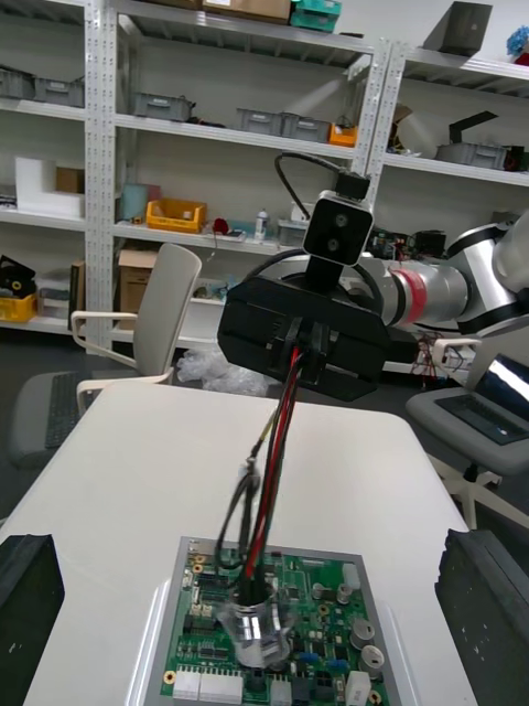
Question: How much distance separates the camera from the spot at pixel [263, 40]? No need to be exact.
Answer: roughly 2.29 metres

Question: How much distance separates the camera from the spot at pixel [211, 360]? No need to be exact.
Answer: roughly 2.72 metres

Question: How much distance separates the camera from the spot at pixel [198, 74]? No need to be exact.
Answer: roughly 2.64 metres

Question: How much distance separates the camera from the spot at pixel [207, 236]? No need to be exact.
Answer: roughly 2.55 metres

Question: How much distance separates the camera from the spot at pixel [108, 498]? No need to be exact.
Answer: roughly 0.69 metres

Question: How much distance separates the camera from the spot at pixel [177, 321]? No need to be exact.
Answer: roughly 1.18 metres

